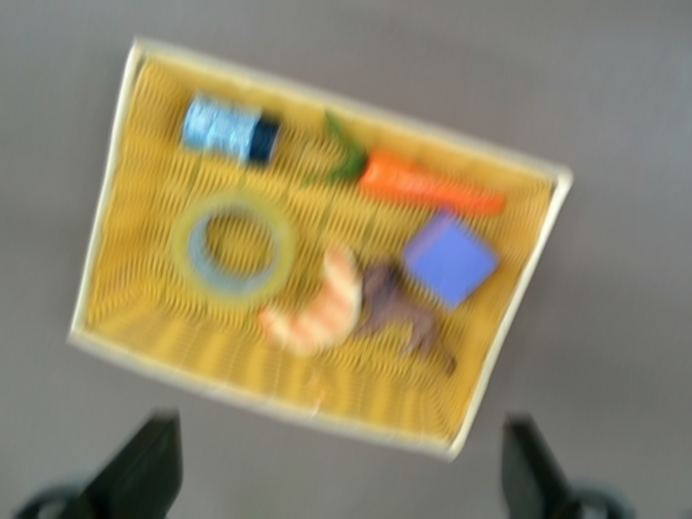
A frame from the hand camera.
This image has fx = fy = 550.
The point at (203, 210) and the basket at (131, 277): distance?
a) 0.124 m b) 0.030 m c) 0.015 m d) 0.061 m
a
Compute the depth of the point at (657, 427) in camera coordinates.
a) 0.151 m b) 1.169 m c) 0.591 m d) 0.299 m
c
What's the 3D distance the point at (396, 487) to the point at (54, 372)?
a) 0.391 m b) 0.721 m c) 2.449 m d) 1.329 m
a
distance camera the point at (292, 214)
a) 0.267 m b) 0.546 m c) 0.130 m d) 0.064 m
b
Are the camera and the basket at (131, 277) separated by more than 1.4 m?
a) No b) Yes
a
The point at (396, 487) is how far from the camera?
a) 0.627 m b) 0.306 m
a
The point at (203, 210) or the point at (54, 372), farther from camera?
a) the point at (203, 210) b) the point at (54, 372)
b
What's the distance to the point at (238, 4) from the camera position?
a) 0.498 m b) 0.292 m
a
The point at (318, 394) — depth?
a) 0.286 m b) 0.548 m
b
